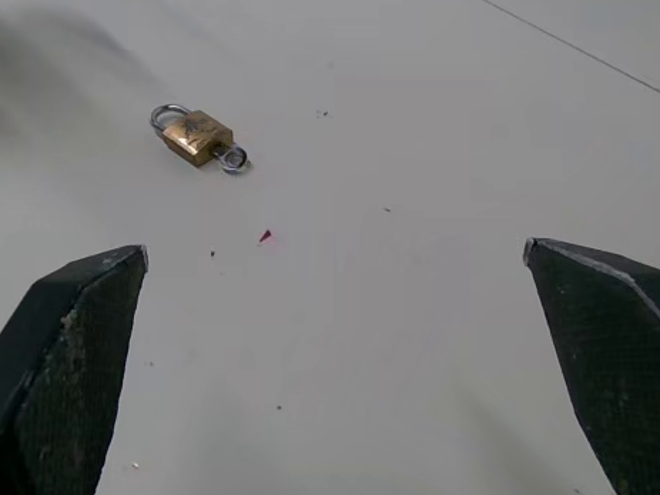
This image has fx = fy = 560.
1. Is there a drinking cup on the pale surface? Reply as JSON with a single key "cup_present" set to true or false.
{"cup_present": false}
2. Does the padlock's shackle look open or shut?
It looks shut.
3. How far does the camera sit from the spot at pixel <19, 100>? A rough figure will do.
about 26 cm
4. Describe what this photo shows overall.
A brass-coloured padlock lies on a pale, smooth surface, with a tiny dark red scrap and a few specks scattered nearby. Two dark gripper fingers reach in from the left and right sides.
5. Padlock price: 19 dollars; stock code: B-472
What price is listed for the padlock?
19 dollars
